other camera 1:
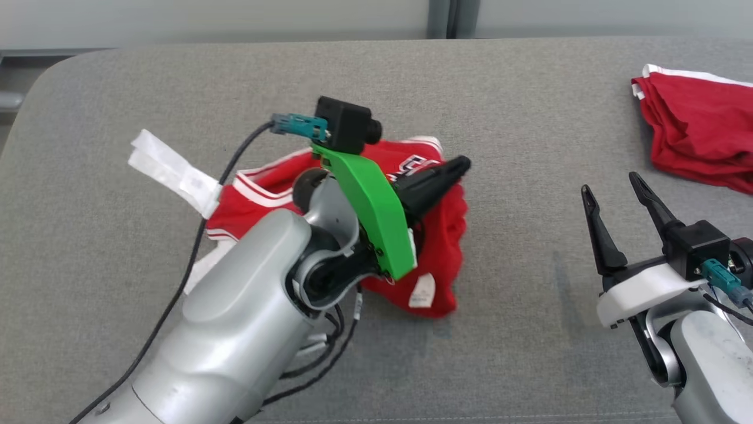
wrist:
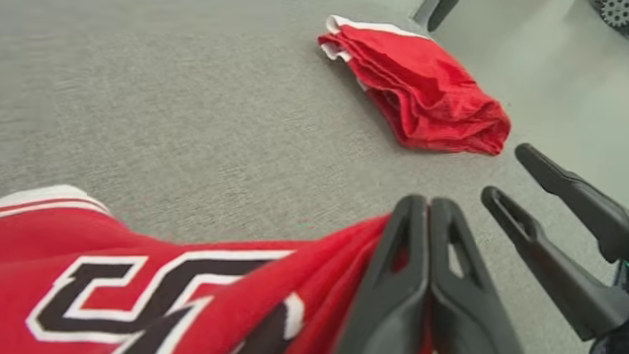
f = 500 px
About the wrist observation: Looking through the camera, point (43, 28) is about 34.3 centimetres away.
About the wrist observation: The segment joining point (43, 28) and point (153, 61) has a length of 6.5 centimetres.
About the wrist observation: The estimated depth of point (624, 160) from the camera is 170.0 centimetres.
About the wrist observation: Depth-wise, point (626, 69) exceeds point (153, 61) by 203.1 centimetres.
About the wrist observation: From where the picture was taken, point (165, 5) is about 41.4 centimetres away.
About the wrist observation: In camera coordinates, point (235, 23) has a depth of 43.3 centimetres.
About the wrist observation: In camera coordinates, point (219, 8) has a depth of 43.8 centimetres.
